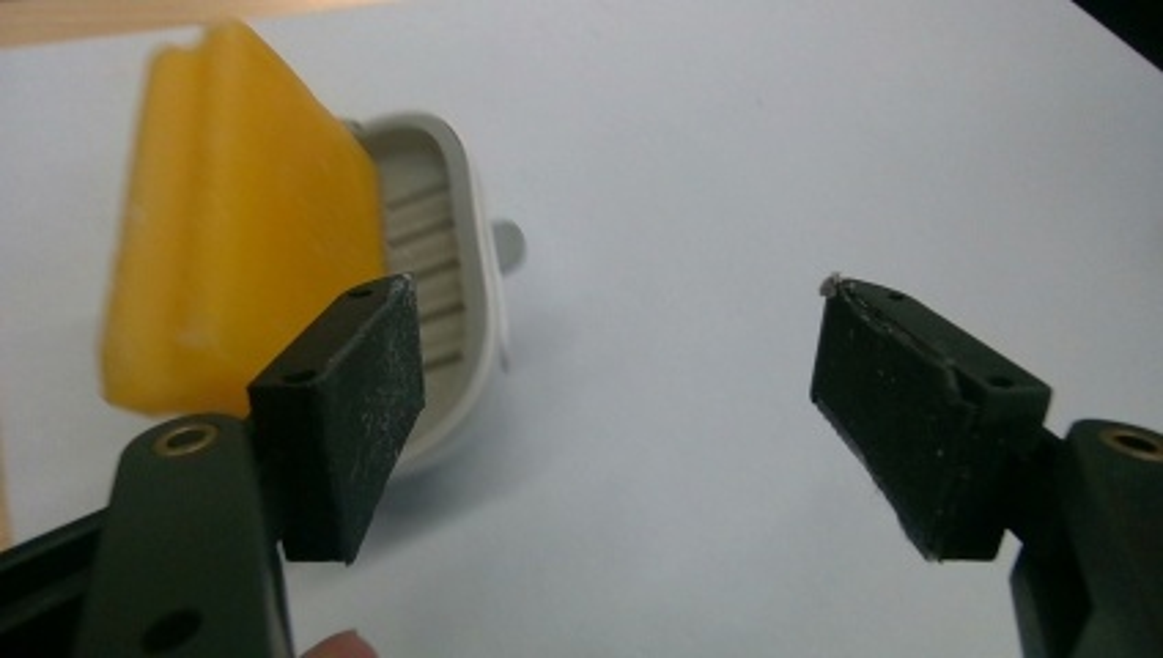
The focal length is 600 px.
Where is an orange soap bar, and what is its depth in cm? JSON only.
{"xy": [253, 231], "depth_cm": 13.8}
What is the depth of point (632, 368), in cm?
24.0
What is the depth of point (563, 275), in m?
0.26
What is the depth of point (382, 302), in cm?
9.2
